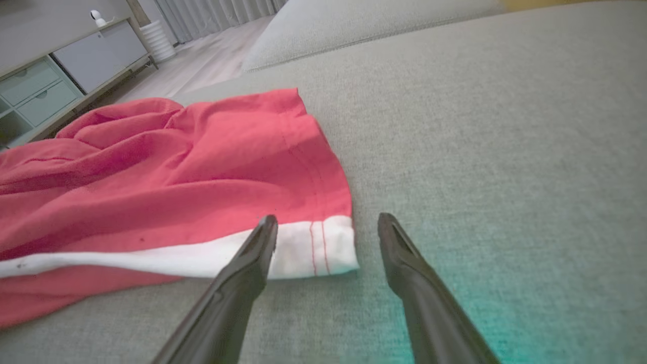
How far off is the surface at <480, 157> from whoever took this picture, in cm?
Roughly 12.6 centimetres.
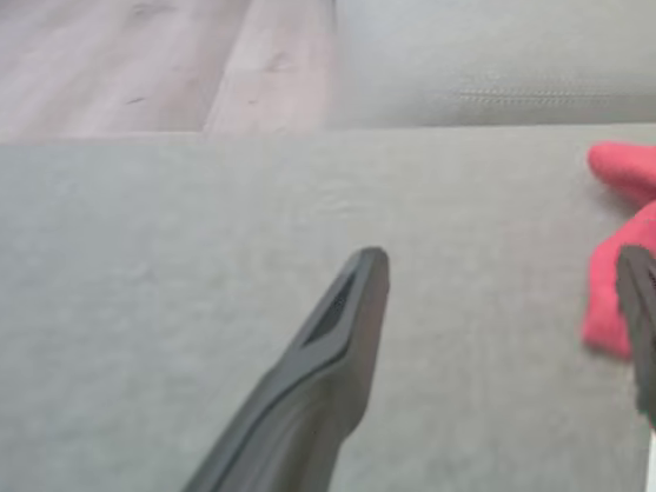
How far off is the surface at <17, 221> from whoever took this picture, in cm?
Roughly 26.7 centimetres.
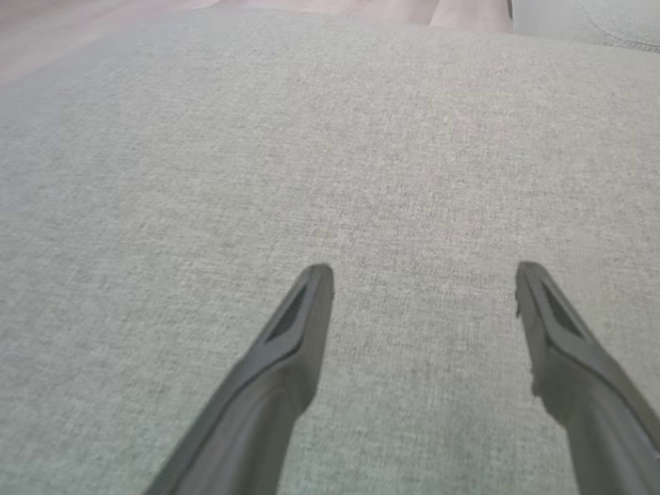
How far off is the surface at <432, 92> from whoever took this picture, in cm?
Roughly 26.0 centimetres.
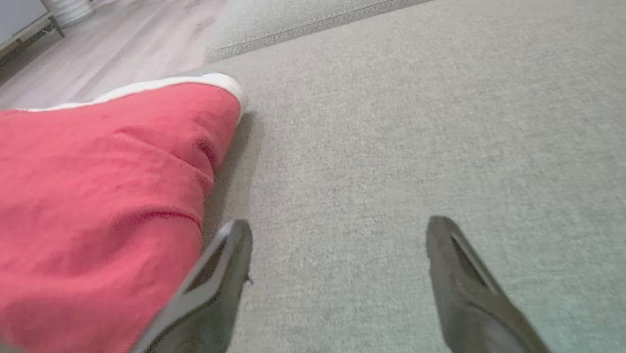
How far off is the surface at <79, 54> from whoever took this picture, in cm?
Roughly 234.1 centimetres.
